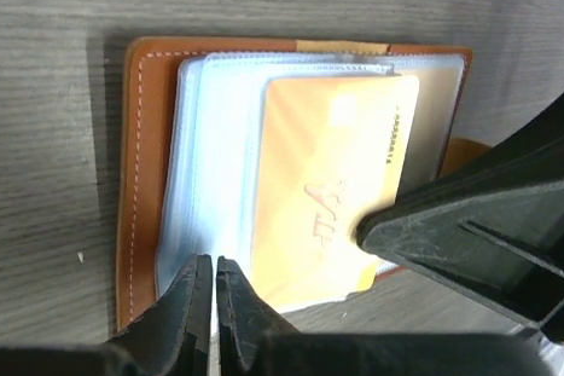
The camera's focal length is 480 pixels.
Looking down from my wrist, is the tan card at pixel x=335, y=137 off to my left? nope
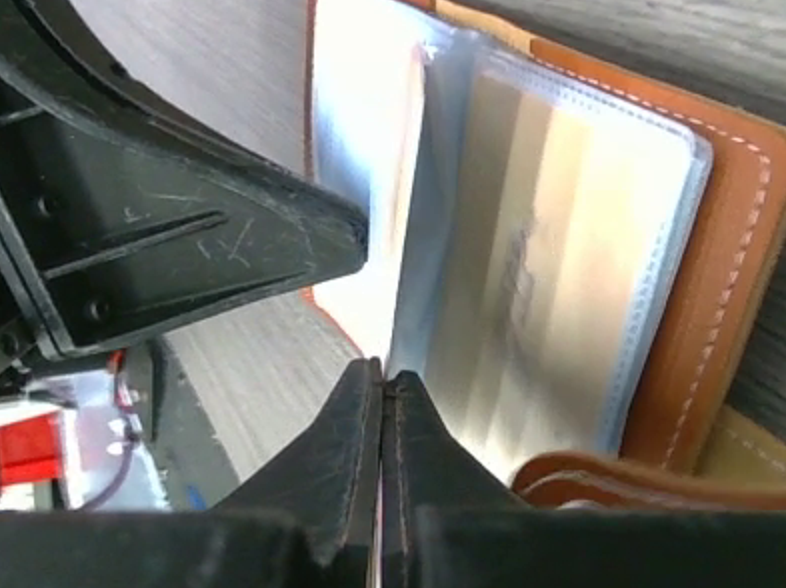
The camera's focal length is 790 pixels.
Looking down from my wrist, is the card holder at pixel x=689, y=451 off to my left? nope
